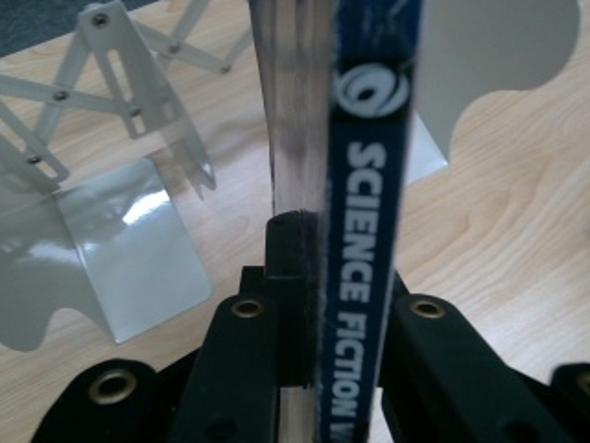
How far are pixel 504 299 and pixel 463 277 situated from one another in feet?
0.134

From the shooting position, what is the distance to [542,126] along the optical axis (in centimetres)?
42.0

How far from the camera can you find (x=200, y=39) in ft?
1.259

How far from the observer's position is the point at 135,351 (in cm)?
30.1

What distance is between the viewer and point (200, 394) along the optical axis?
5.4 cm

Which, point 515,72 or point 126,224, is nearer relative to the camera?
point 515,72

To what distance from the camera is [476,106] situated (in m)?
0.414

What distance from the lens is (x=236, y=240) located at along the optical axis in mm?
337

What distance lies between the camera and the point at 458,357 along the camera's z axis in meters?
0.062

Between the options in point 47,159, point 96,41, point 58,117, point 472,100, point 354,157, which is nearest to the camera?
point 354,157

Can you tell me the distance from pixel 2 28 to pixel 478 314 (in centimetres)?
129.9

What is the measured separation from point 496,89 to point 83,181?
1.103 ft

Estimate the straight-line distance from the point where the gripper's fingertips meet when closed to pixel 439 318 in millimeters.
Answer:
48

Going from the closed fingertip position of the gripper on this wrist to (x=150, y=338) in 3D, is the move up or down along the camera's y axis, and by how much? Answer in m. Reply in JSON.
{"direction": "down", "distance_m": 0.083}

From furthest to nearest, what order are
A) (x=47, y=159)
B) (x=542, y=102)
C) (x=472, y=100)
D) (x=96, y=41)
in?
(x=542, y=102)
(x=472, y=100)
(x=47, y=159)
(x=96, y=41)

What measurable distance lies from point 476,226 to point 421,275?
7.5 centimetres

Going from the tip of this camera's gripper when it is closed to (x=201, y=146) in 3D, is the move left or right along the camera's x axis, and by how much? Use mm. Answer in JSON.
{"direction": "left", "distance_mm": 54}

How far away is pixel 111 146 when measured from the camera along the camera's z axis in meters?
0.339

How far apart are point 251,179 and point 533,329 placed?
0.918 feet

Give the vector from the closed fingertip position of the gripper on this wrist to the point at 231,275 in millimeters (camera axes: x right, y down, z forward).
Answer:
(-57, 37, 213)

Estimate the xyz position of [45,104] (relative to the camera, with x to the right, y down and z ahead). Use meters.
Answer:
(-0.155, -0.073, 0.240)

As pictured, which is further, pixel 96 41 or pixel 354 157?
pixel 96 41

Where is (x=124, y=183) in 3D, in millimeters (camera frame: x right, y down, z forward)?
(-145, -32, 332)

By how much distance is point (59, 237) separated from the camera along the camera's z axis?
30.0cm

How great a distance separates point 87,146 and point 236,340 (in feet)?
1.086

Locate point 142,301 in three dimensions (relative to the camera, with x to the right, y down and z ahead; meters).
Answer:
(-0.120, 0.063, 0.309)

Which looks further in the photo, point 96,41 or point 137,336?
point 137,336
